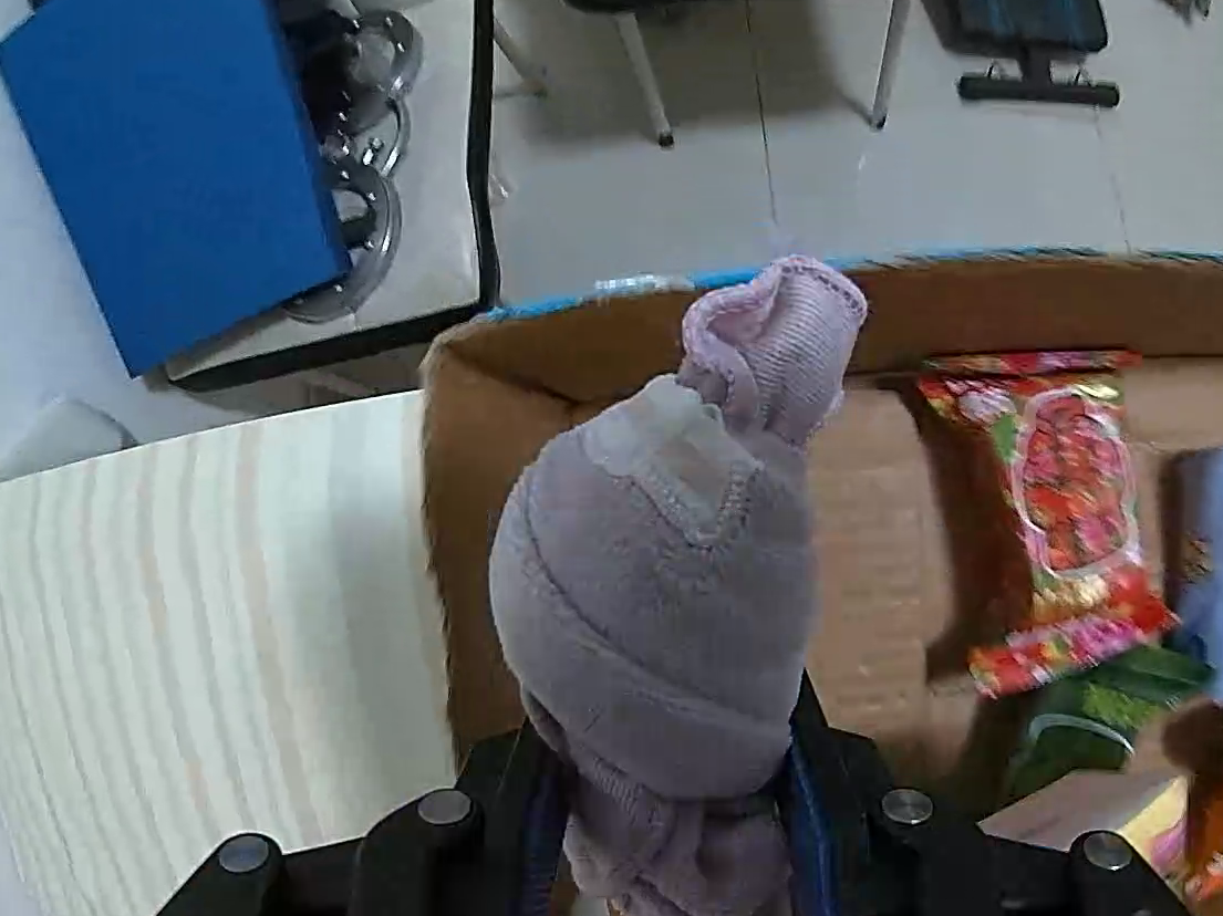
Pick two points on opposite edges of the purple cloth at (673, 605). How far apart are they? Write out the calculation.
Actual size ≈ 4.0 cm
Edge pixels: (490, 589), (814, 618)
Size in the image = √((814 − 490)² + (618 − 589)²) = 325 px
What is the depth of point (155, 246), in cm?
46.3
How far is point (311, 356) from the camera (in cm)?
57.7
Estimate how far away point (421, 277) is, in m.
0.547
